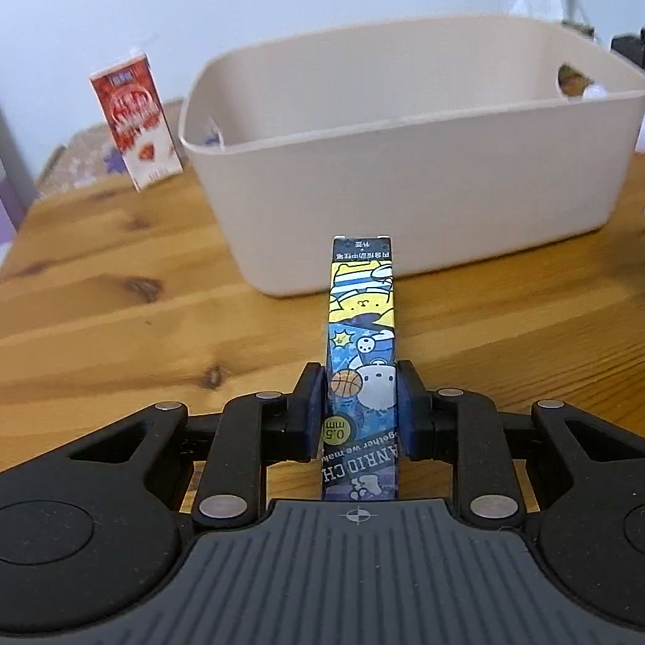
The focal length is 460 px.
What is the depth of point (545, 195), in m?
0.256
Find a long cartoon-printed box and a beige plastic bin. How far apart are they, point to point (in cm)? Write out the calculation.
Long cartoon-printed box: at (361, 405), depth ≈ 12.7 cm
Beige plastic bin: at (437, 136), depth ≈ 21.1 cm
Offset across the image ≈ 10.8 cm
Depth offset = 21.1 - 12.7 = 8.4 cm
Total distance = √(offset across the image² + depth offset²) = √(10.8² + 8.4²) = 13.7 cm
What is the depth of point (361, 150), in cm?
21.1
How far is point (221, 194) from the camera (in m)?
0.227
